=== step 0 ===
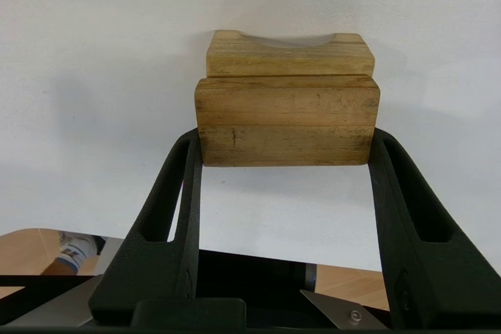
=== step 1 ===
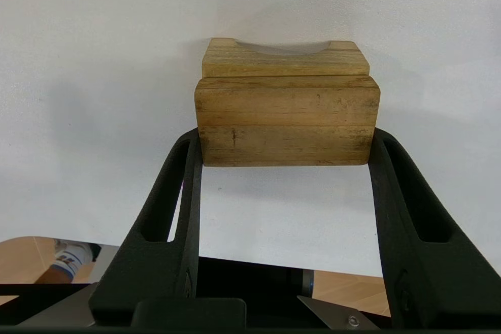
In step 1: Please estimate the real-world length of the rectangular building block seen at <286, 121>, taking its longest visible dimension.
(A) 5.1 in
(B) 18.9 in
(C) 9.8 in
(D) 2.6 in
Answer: D
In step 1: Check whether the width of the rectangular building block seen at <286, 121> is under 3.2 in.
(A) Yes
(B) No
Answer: A
